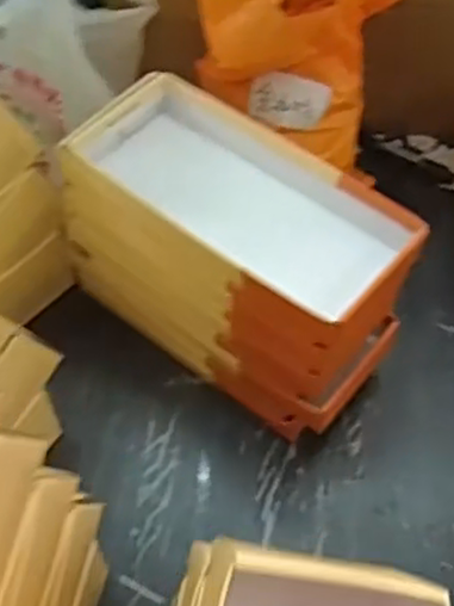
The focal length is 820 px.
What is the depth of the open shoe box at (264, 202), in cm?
71.3
